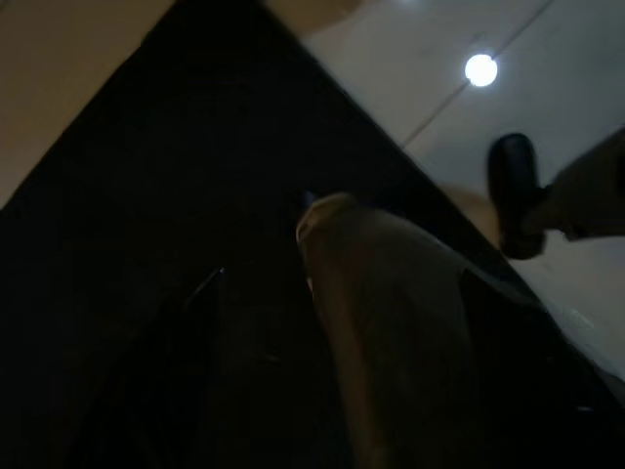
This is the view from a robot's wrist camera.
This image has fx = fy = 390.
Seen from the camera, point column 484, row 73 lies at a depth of 539 millimeters.
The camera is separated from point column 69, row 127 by 522 millimeters.
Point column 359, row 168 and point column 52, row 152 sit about 423 millimeters from each other.
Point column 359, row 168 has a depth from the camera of 558 millimeters.
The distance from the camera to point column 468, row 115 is 547 millimeters.
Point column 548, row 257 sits 572 millimeters from the camera.
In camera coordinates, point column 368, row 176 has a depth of 560 millimeters.
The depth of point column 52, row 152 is 527 millimeters.
